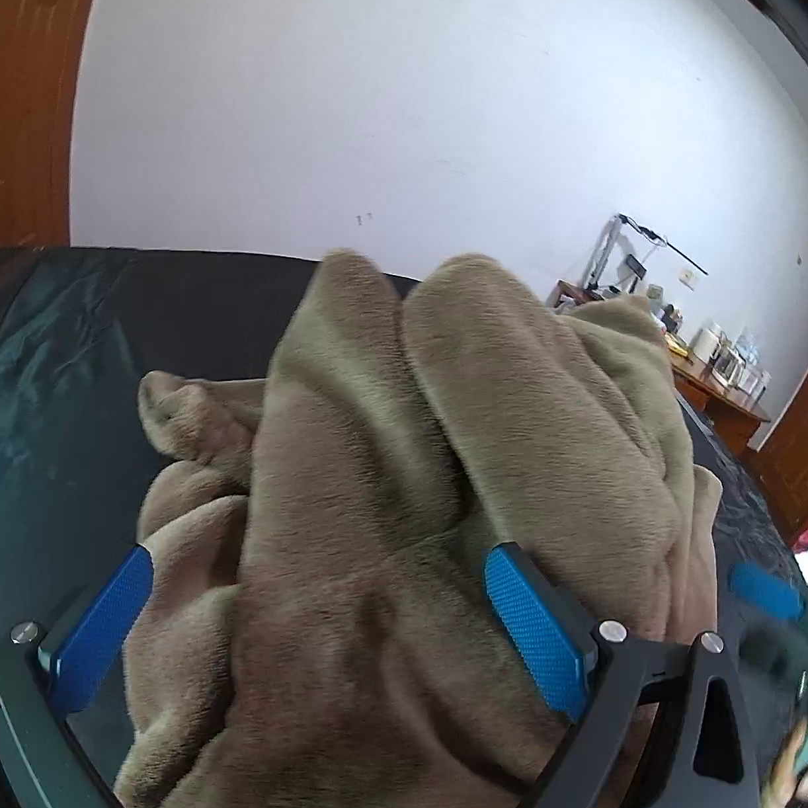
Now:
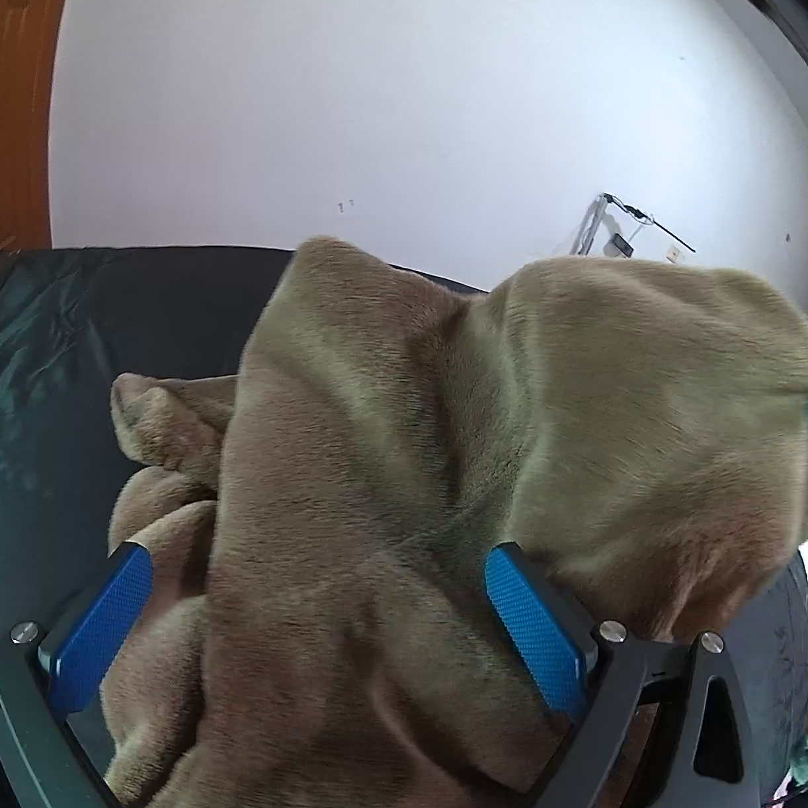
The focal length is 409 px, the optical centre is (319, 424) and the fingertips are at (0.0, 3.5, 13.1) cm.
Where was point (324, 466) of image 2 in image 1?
[352, 466]
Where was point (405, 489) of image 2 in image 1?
[423, 494]
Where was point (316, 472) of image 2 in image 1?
[344, 471]
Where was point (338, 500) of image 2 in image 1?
[365, 498]
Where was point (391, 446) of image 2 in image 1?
[411, 454]
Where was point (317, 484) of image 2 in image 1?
[345, 483]
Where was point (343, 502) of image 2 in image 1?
[369, 501]
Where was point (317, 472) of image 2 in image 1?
[345, 471]
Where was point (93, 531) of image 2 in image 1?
[118, 523]
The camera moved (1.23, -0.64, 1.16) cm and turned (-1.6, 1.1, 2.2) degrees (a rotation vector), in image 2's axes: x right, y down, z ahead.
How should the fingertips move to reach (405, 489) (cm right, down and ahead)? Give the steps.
Match in image 1: (423, 494)
Lens distortion: too large to triangulate
Depth ≈ 13.2 cm
Right of the camera ≈ 2.9 cm
Down from the camera ≈ 2.2 cm
From the fingertips = (right, down, depth) - fingertips = (2.9, 2.2, 13.2) - (0.0, 3.5, 13.1) = (2.9, -1.3, 0.1) cm
Between the fingers? maybe
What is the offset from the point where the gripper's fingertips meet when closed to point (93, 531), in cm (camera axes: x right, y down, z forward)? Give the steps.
Match in image 1: (118, 523)
Lens distortion: too large to triangulate
Depth ≈ 25.1 cm
Right of the camera ≈ -16.1 cm
Down from the camera ≈ 7.7 cm
From the fingertips = (right, down, depth) - fingertips = (-16.1, 7.7, 25.1) - (0.0, 3.5, 13.1) = (-16.1, 4.2, 12.0) cm
Between the fingers? no
